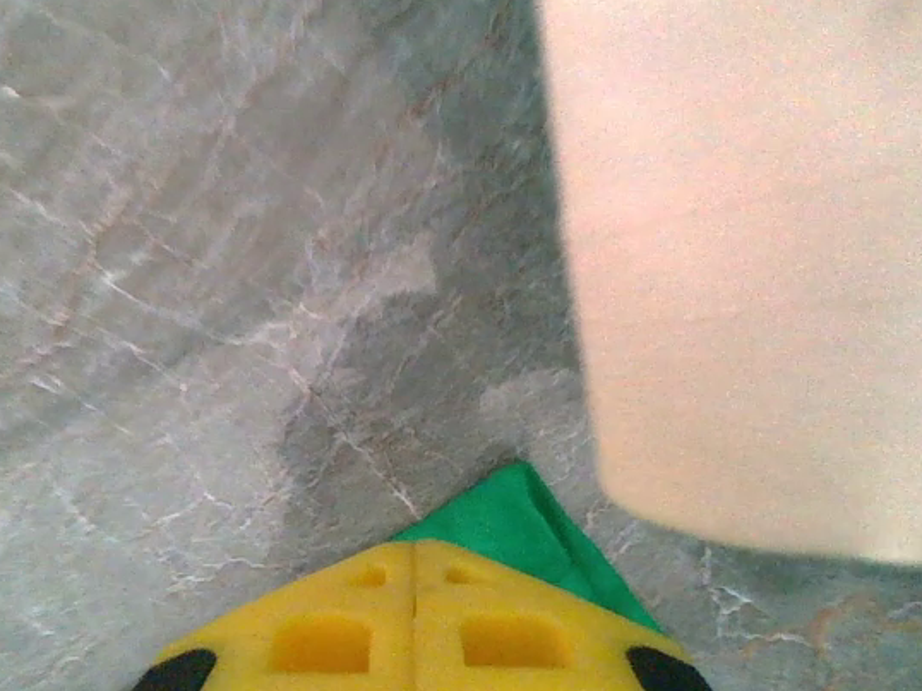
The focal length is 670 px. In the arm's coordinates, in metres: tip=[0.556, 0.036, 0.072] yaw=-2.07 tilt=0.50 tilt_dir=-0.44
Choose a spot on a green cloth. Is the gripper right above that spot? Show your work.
Green cloth: at (509, 520)
Going straight down, the gripper lands at: (425, 499)
Error right in the image ≈ 0.018 m
Error up in the image ≈ -0.004 m
Image right, in the arm's axes = (cos(yaw), sin(yaw)) = (cos(-2.07), sin(-2.07)) = (-0.479, -0.878)
Image up, in the arm's axes = (-sin(yaw), cos(yaw)) = (0.878, -0.479)
Move = error right · image right + error up · image up = 0.018 · (-0.479, -0.878) + (-0.004) · (0.878, -0.479) = (-0.012, -0.014) m
Goal = tip + move = (0.556, 0.036) + (-0.012, -0.014) = (0.544, 0.022) m
Length of the move = √((-0.012)² + (-0.014)²) = 0.018 m
Lined up (within 0.02 m)? 0.018 < 0.02, so yes
